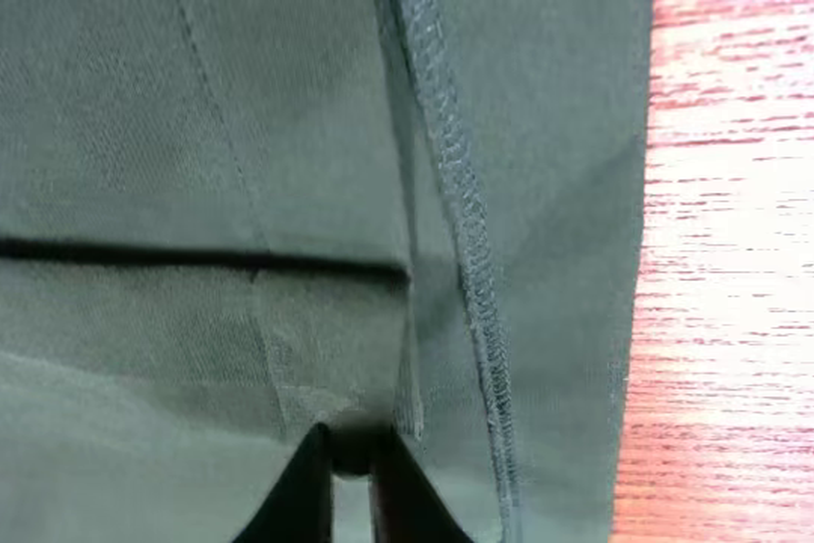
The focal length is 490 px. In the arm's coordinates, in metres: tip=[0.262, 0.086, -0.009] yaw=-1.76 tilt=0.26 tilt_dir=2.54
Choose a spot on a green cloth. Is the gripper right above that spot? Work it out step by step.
Green cloth: at (119, 128)
Where the gripper would land: (360, 449)
Gap right in the image ≈ -0.033 m
Gap up in the image ≈ 0.061 m
Image right, in the arm's axes = (cos(yaw), sin(yaw)) = (cos(-1.76), sin(-1.76)) = (-0.188, -0.982)
Image up, in the arm's axes = (-sin(yaw), cos(yaw)) = (0.982, -0.188)
Move = gap right * image right + gap up * image up = -0.033 * (-0.188, -0.982) + 0.061 * (0.982, -0.188) = (0.066, 0.021) m
New position = tip + move = (0.262, 0.086) + (0.066, 0.021) = (0.328, 0.107) m
Distance to move = sqrt(0.066^2 + 0.021^2) = 0.069 m
Lined up (within 0.02 m)? 0.069 >= 0.02, so no
